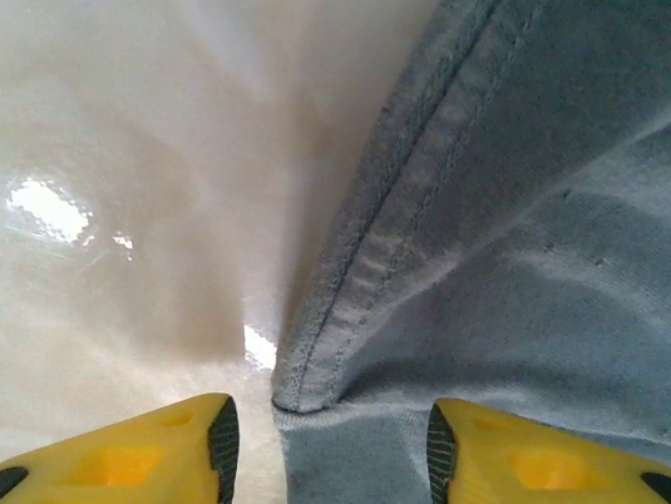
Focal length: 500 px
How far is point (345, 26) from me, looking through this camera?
7.9 centimeters or so.
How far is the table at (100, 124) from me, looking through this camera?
8.1 centimeters or so.
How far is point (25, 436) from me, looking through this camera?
10.8 centimeters or so.
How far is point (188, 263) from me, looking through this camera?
9.4 centimeters or so.
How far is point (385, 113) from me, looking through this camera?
8.4 centimeters or so.
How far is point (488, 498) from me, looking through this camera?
6.3 centimeters or so.
